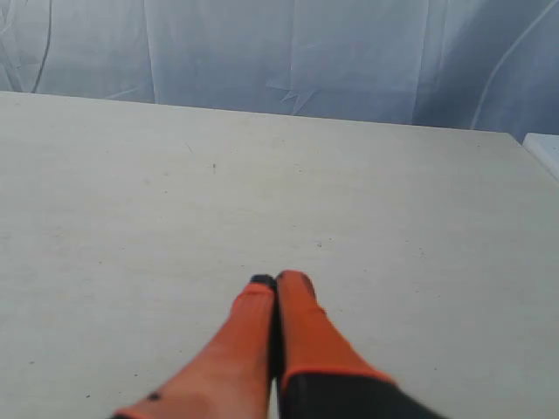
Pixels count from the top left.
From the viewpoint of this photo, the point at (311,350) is 8 cm away.
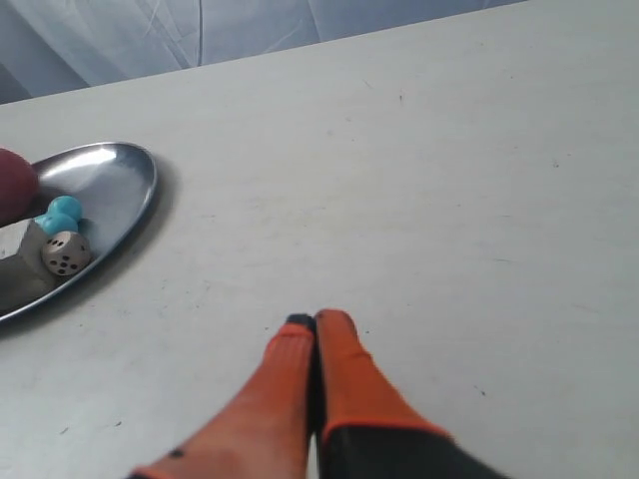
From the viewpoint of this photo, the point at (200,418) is 30 cm away.
